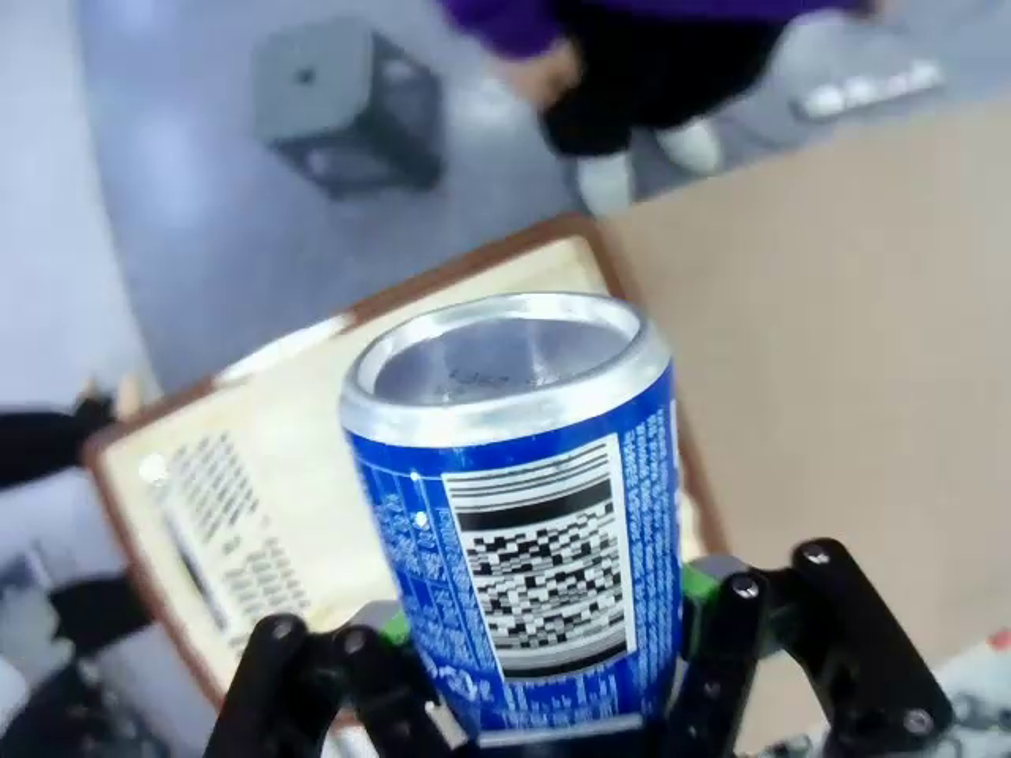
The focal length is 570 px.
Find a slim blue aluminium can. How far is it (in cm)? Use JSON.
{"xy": [507, 419], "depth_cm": 7.5}
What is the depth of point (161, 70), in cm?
140.0
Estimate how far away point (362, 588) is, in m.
0.537
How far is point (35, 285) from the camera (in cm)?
156.2
